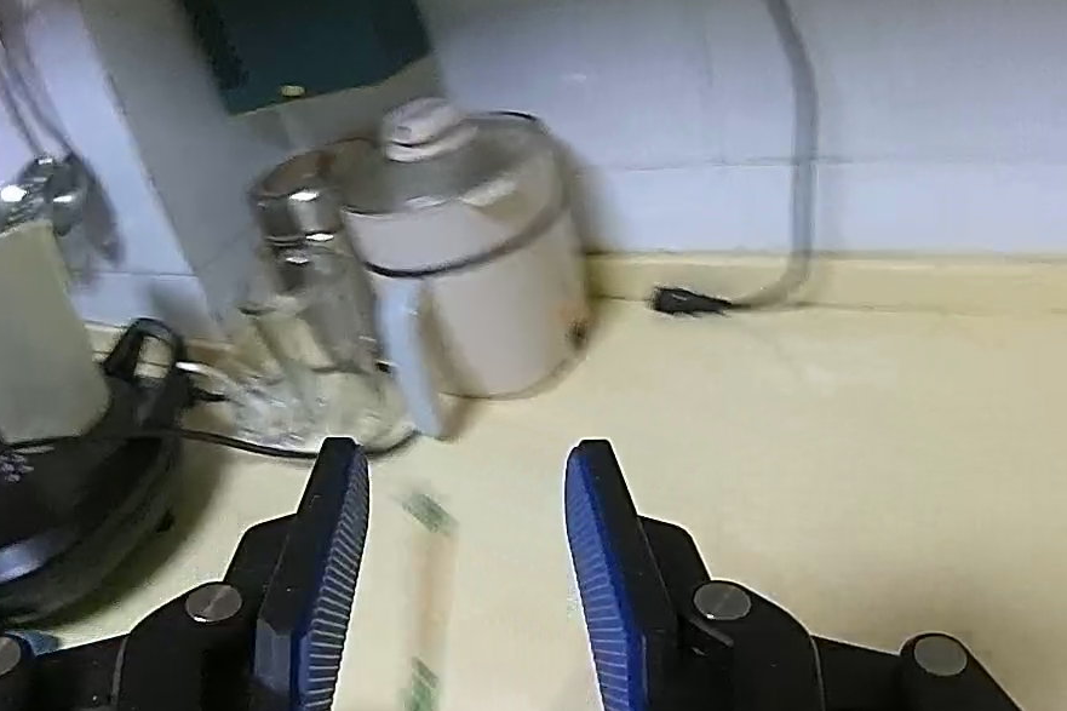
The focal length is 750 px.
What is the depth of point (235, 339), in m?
0.720
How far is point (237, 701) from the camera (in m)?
0.061
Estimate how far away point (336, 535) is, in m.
0.085
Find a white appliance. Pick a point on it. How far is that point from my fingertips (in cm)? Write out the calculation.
Where the fingertips would meet: pixel (465, 478), depth ≈ 12.9 cm
White appliance: pixel (459, 210), depth ≈ 50.3 cm
Ahead = object depth − fingertip depth = 50.3 − 12.9 = 37.4 cm
Right of the fingertips ≈ -0.1 cm
Down from the fingertips ≈ -7.9 cm
Straight-line distance = √(ahead² + right² + down²) = √(37.4² + (-0.1)² + (-7.9)²) = 38.2 cm
